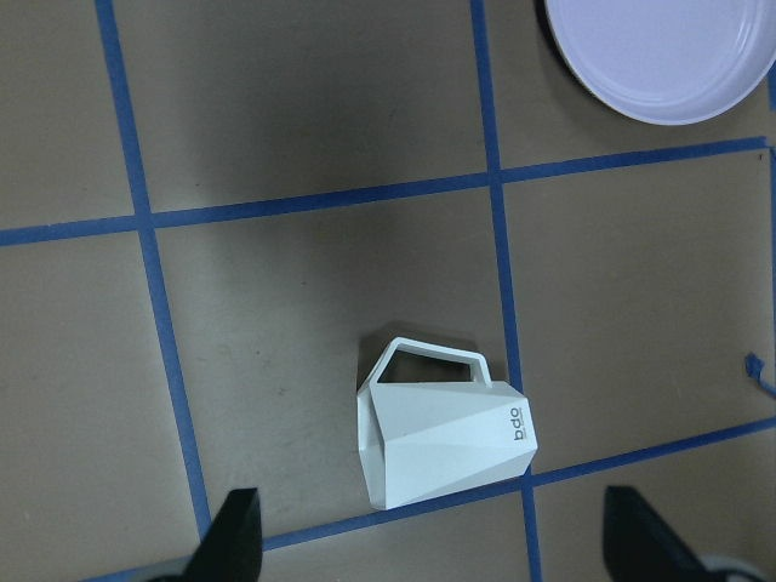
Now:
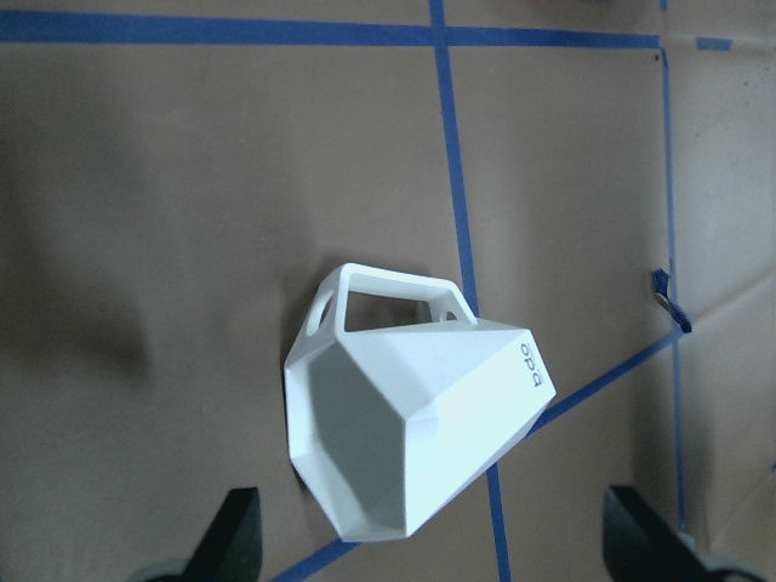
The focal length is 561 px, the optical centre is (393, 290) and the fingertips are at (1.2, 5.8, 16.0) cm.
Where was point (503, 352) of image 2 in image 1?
[491, 411]
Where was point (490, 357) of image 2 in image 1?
[476, 413]
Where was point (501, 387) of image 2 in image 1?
[478, 435]
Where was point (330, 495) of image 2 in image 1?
[369, 479]
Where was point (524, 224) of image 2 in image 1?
[574, 311]
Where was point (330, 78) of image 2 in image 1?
[401, 217]
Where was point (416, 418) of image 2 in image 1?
[394, 442]
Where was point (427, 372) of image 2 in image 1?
[417, 416]
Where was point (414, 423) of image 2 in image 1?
[391, 445]
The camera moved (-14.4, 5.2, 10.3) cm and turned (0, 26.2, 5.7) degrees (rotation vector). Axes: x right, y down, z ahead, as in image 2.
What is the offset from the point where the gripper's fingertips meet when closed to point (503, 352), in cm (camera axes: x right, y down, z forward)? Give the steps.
Match in image 1: (491, 411)
Lens distortion: small
Without the rotation = (491, 411) rotated by (0, -26.2, -5.7) degrees = (242, 416)
Shift in x = 242 - 503 = -261 px
Pixels from centre = 242 - 393 = -151 px
Depth = (focal length * move right - pixels from centre * move ahead) / shift = (561 * (-14.4) - (-151) * 10.3) / (-261) = (-8078.4 - (-1555.3)) / (-261) = -6523.1 / (-261) = 25.0 cm
Right of the camera = (x - centre x) * depth / focal length = (503 - 393) * 25.0 / 561 = 4.9 cm
Down from the camera = (y - centre y) * depth / focal length = (352 - 290) * 25.0 / 561 = 2.8 cm
From the fingertips = (right, down, depth) - fingertips = (4.9, 2.8, 25.0) - (1.2, 5.8, 16.0) = (3.7, -3.0, 9.0) cm
Between the fingers? no
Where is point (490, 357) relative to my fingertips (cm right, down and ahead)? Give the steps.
Match in image 1: (476, 413)
Lens distortion: small
Without the rotation = (476, 413) rotated by (0, -26.2, -5.7) degrees = (226, 421)
Shift in x = 226 - 490 = -264 px
Pixels from centre = 226 - 393 = -167 px
Depth = (focal length * move right - pixels from centre * move ahead) / shift = (561 * (-14.4) - (-167) * 10.3) / (-264) = (-8078.4 - (-1720.1)) / (-264) = -6358.3 / (-264) = 24.1 cm
Right of the camera = (x - centre x) * depth / focal length = (490 - 393) * 24.1 / 561 = 4.2 cm
Down from the camera = (y - centre y) * depth / focal length = (357 - 290) * 24.1 / 561 = 2.9 cm
From the fingertips = (right, down, depth) - fingertips = (4.2, 2.9, 24.1) - (1.2, 5.8, 16.0) = (3.0, -2.9, 8.1) cm
Between the fingers? no
